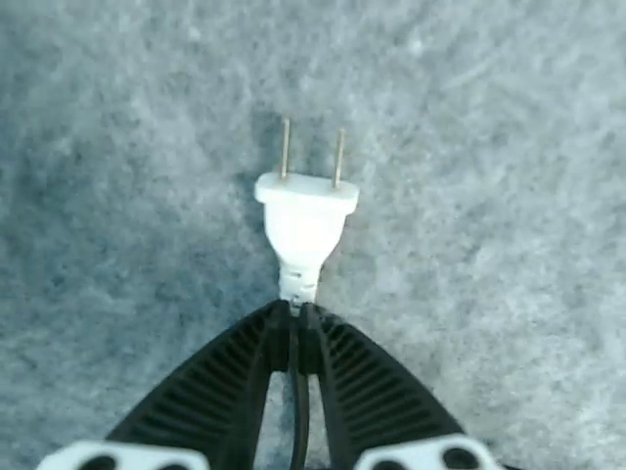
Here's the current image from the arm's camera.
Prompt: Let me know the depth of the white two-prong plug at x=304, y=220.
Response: Approx. 10.3 cm

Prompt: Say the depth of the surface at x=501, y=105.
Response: Approx. 10.2 cm

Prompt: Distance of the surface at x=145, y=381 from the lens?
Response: Approx. 14.0 cm

